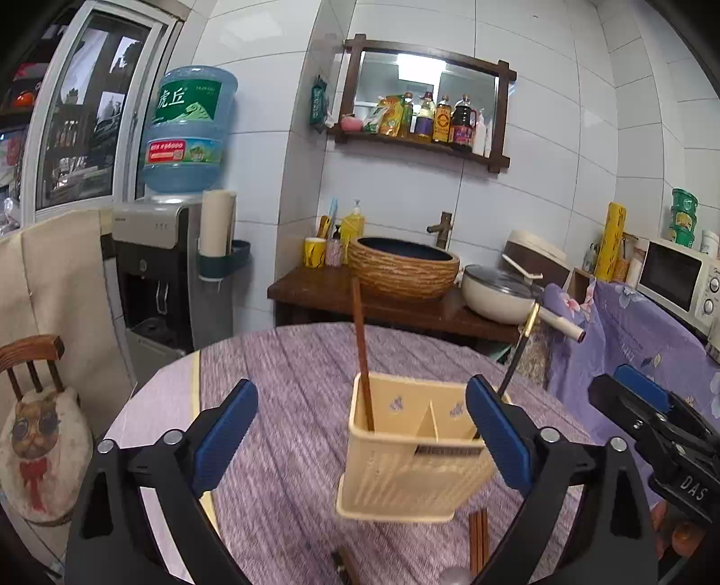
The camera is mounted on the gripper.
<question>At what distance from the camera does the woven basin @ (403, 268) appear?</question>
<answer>Around 75.6 centimetres.</answer>
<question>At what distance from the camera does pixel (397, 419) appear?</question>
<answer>Around 24.0 centimetres.</answer>
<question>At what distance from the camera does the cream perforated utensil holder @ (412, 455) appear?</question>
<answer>Around 17.2 centimetres.</answer>
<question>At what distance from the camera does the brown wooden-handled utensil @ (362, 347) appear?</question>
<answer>Around 21.8 centimetres.</answer>
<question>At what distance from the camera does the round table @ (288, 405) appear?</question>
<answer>Around 37.0 centimetres.</answer>
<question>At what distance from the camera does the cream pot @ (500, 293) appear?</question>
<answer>Around 71.2 centimetres.</answer>
